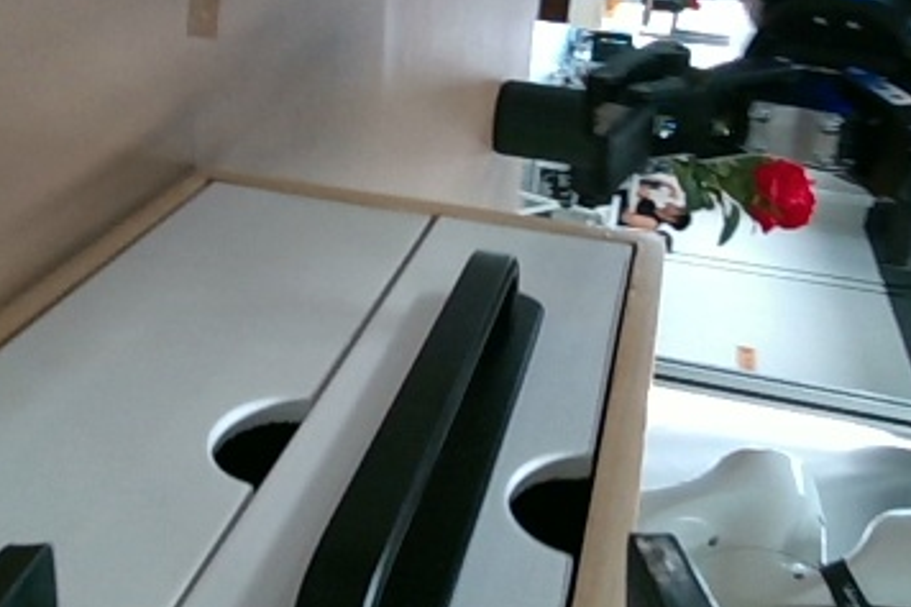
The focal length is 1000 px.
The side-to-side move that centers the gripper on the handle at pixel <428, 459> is 1.4 cm to the right.
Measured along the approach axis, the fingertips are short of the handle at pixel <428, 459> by 5.8 cm.
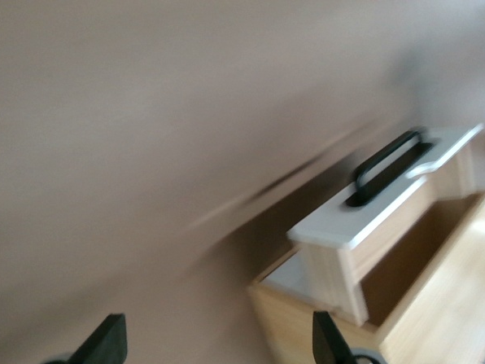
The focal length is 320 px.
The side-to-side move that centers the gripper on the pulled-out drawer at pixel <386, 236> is 20.7 cm to the right.
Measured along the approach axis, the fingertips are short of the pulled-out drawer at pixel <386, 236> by 26.2 cm.
